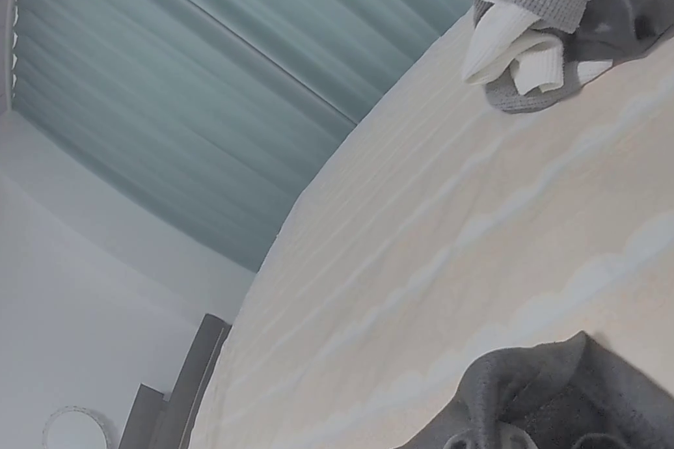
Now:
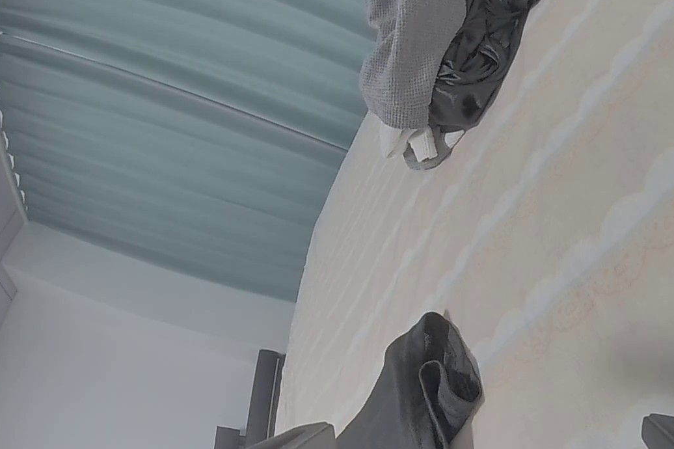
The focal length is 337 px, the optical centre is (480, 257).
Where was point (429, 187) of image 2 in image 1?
[531, 131]
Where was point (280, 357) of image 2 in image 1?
[225, 327]
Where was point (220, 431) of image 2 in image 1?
[142, 390]
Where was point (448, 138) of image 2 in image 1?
[583, 69]
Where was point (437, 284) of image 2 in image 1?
[568, 277]
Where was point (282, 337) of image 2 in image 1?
[233, 306]
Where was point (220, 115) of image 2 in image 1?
[234, 50]
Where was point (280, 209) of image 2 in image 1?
[266, 169]
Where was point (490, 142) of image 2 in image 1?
out of view
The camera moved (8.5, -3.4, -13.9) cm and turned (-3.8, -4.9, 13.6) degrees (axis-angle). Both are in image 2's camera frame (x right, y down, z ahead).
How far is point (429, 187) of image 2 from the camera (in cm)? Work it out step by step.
Match in image 1: (531, 131)
Lens distortion: small
With the camera's turn undone = (531, 131) rotated by (3.8, 4.9, -13.6) degrees = (527, 91)
Disparity in x = 527 - 429 = 98 px
Pixels from centre = 527 - 480 = 47 px
Depth = (focal length × move right - pixels from centre × move ahead) / disparity = (337 × 8.5 - 47 × (-13.9)) / 98 = (2864.5 - (-653.3)) / 98 = 3517.8 / 98 = 35.9 cm
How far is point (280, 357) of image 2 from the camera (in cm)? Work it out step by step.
Match in image 1: (225, 327)
Lens distortion: too large to triangulate
Estimated depth ≈ 239.8 cm
